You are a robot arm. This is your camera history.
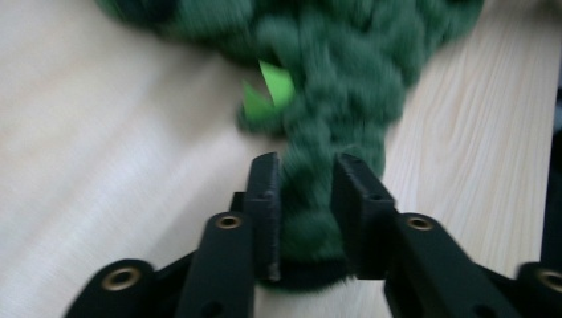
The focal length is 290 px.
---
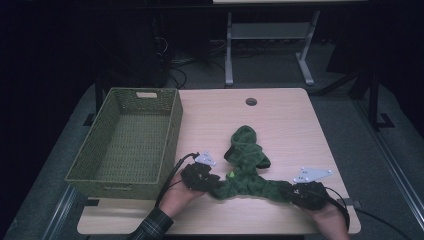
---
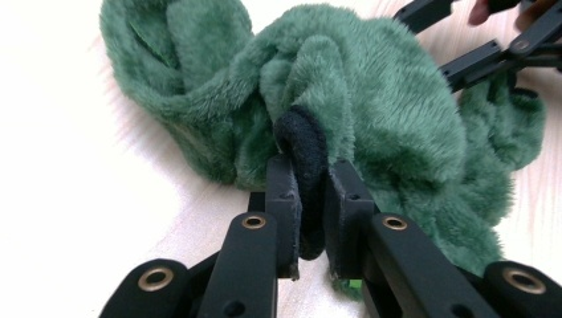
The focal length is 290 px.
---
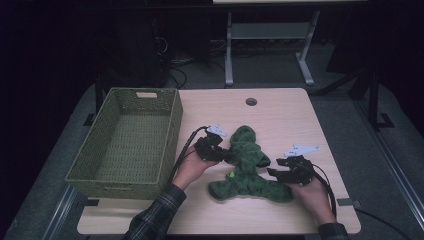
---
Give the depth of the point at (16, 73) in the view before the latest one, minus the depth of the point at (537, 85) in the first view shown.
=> -5.2 cm
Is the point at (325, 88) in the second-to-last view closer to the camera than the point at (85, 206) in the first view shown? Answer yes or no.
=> yes
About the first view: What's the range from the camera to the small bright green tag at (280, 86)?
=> ~14.5 cm
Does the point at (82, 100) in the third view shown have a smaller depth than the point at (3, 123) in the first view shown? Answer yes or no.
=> no
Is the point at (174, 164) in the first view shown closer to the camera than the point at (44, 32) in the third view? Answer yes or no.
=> yes
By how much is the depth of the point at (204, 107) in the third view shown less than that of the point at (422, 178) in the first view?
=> 3.1 cm
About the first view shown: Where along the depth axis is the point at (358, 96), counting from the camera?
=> ~14.2 cm
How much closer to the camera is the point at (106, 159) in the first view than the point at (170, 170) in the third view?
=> 2.3 cm
